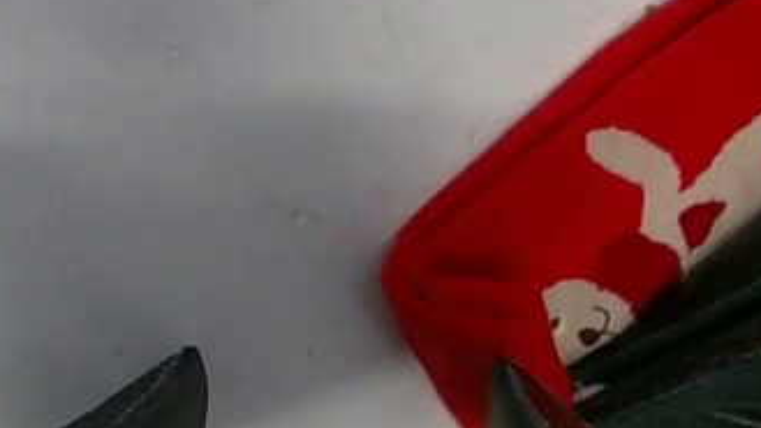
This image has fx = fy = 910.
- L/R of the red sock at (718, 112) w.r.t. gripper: right
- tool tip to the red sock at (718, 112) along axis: 52 mm
